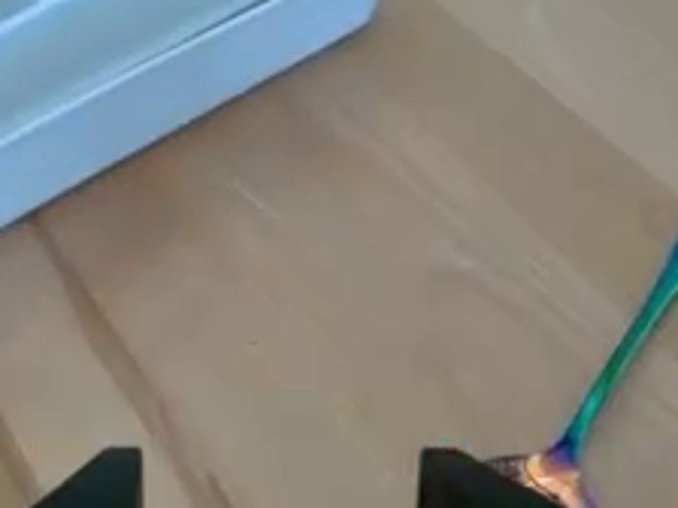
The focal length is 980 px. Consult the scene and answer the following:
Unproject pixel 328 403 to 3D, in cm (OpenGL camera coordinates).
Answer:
(-0.4, -4.7, -31.0)

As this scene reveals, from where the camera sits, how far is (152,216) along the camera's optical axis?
35.5cm

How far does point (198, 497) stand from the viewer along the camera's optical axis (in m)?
0.291

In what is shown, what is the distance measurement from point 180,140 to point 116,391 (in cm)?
11.1

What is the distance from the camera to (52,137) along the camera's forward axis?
1.107 feet

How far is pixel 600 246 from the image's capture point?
344 mm

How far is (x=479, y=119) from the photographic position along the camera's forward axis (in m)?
0.379

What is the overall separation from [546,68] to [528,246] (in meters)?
0.086

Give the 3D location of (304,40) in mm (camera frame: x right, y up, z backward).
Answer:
(-15, 82, -387)

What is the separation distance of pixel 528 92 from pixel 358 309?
0.116m

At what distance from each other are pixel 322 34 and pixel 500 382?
0.158 m

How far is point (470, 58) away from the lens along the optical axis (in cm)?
39.9

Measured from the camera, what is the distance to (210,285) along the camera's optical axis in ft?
1.104

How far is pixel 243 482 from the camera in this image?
294 millimetres

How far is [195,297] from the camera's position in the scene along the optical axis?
0.334 metres

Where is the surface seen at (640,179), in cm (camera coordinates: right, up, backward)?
(10.2, 2.5, -36.0)

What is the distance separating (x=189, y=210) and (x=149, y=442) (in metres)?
0.094
